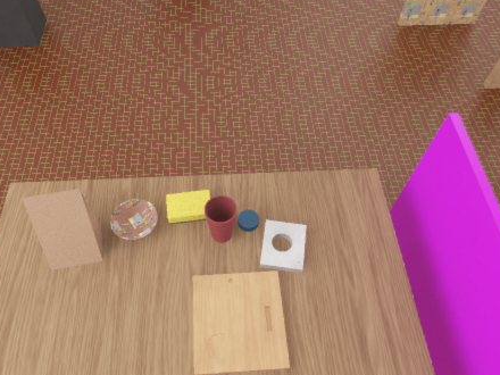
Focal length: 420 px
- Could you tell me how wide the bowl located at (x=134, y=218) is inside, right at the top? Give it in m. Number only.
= 0.10
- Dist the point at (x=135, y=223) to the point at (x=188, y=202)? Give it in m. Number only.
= 0.13
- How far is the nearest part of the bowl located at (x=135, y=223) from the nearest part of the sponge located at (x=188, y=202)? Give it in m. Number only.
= 0.02
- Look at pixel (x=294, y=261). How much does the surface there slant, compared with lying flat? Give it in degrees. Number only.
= 1
